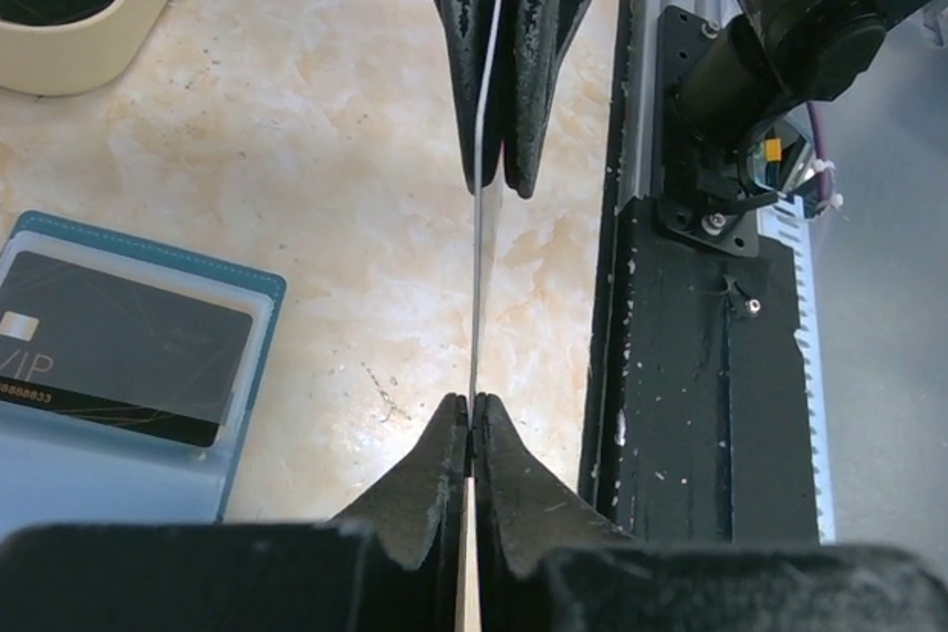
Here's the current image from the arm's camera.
Which way should the gripper move sideways to bump into the black VIP credit card @ <103, 360>, left or right, from the camera's view? left
Pulling the teal card holder @ <42, 449> to centre it in the picture: is the trailing edge its right or left side? left
